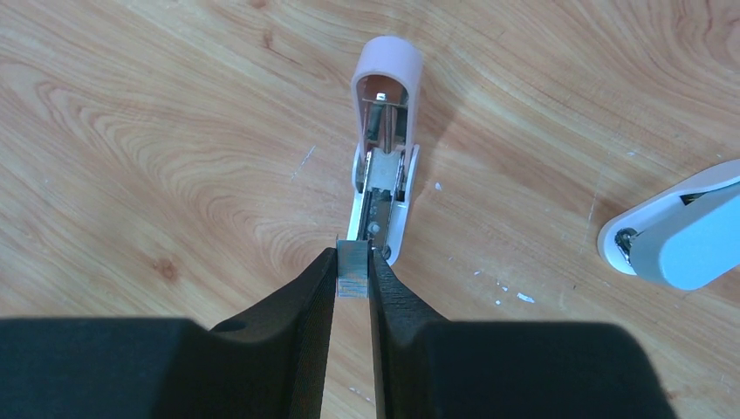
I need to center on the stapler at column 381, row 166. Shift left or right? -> Right.
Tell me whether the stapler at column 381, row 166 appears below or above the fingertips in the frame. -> Above.
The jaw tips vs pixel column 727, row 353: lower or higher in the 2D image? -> Higher.
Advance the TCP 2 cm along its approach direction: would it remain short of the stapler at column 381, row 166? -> Yes.
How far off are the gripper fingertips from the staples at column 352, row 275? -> 0.7 cm.
